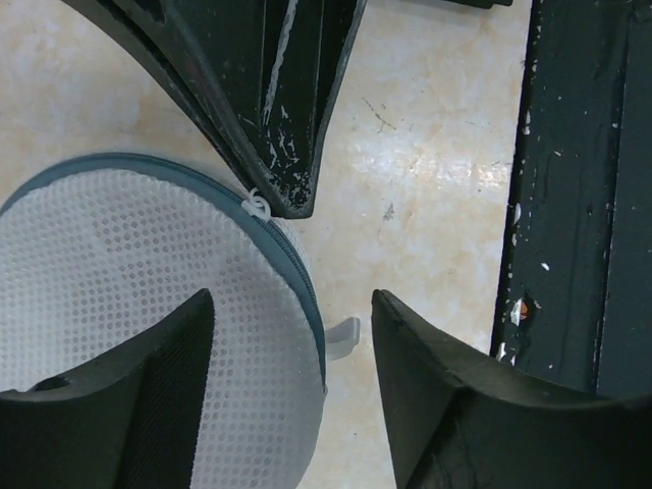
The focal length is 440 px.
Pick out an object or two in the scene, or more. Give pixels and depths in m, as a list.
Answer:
- laundry bag (119, 285): 0.172 m
- black rail (598, 204): 0.307 m

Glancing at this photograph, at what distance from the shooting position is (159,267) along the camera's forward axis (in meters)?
0.167

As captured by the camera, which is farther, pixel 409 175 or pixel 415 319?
pixel 409 175

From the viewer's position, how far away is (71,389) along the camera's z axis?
6.5cm

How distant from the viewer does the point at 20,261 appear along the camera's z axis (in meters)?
0.176

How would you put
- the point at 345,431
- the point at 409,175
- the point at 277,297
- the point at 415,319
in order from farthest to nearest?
the point at 409,175 → the point at 345,431 → the point at 277,297 → the point at 415,319

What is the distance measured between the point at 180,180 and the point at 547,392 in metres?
0.131

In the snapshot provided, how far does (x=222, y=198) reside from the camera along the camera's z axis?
15.1 cm

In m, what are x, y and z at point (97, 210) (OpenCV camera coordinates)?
(-0.091, -0.014, 0.168)

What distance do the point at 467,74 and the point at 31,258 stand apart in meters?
0.291

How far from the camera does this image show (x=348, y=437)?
28.3cm

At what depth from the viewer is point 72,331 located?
0.585 feet

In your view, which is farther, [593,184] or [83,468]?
[593,184]

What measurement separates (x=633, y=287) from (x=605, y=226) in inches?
1.68

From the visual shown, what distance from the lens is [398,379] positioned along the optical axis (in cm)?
11.2

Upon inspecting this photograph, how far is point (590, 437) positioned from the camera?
4.7 centimetres

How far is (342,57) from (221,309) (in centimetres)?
9.5

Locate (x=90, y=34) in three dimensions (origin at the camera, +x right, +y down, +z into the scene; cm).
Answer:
(-16.9, -15.1, 30.1)
